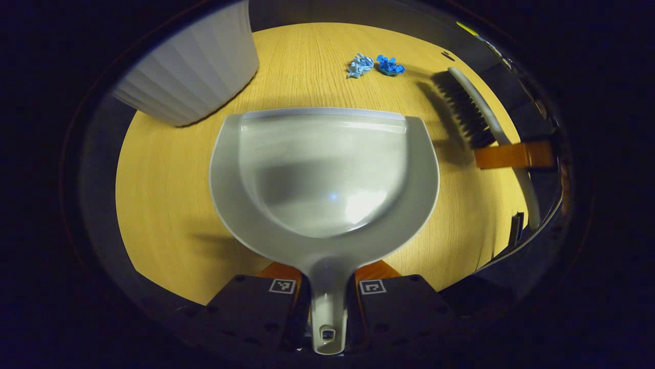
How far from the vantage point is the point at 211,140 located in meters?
0.164

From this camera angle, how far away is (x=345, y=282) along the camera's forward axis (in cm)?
9.0

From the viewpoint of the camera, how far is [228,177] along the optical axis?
0.133 m

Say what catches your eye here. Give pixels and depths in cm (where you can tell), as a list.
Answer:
- broom [473,110]
- white ribbed bin [194,66]
- wooden desk [169,205]
- grey dustpan [325,173]: 15.6 cm

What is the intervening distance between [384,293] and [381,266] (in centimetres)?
3.4

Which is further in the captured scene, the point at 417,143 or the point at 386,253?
the point at 417,143

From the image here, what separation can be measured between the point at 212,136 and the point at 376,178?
0.682 feet

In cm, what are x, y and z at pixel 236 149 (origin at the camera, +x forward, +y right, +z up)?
(14.5, -9.3, 4.3)

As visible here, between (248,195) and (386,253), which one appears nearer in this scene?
(386,253)

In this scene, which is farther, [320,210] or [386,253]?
[320,210]

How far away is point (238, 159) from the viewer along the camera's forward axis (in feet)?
0.481

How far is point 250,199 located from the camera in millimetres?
146

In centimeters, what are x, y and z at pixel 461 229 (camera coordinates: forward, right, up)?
(16.8, 19.1, -6.9)

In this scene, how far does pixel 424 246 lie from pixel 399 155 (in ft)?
0.423

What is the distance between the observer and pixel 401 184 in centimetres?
15.2

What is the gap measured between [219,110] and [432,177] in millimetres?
270

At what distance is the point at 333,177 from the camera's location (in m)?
0.156

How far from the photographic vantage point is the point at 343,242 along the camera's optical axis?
13.1 cm
